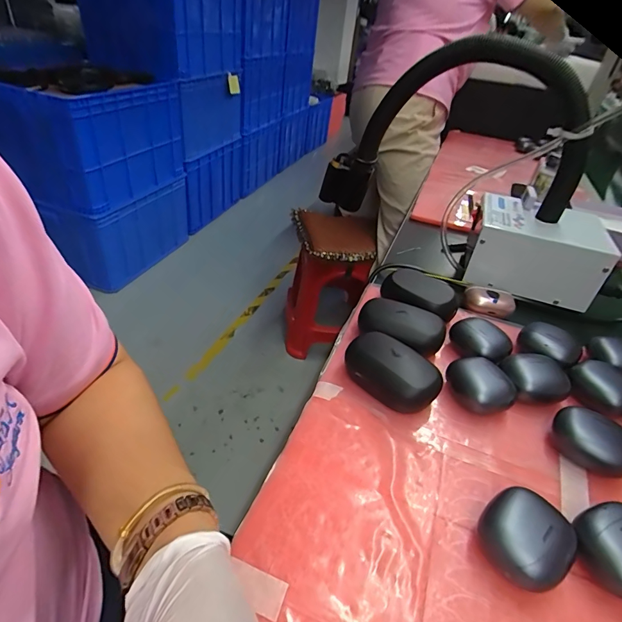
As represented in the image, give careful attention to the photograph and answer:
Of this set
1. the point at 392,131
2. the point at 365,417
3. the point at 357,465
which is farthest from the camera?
the point at 392,131

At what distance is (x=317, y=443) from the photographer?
311mm

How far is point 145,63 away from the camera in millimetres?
1535

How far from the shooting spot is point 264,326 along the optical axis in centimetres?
153.5

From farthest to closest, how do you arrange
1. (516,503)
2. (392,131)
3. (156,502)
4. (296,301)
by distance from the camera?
(296,301) → (392,131) → (516,503) → (156,502)

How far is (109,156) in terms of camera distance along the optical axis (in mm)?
1329

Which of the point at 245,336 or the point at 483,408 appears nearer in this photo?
the point at 483,408

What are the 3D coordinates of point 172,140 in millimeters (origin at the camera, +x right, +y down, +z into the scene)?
(-571, -704, 1625)

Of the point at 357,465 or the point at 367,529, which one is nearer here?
the point at 367,529

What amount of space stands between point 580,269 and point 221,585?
0.482 m

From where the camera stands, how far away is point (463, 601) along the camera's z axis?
232mm

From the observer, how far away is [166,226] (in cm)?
175.0

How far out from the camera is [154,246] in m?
1.690

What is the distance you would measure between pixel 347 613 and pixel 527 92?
1.362 metres

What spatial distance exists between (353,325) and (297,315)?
0.990 meters

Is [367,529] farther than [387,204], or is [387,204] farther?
[387,204]

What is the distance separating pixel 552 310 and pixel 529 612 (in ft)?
1.196

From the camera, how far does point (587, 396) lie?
36.3 centimetres

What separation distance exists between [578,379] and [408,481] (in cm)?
20.6

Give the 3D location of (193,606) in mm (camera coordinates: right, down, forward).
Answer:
(-50, 127, 168)

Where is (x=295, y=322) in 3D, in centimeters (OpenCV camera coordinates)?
(-5.4, 4.0, 141.8)

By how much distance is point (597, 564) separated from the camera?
9.47 inches

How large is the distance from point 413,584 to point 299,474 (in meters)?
0.097
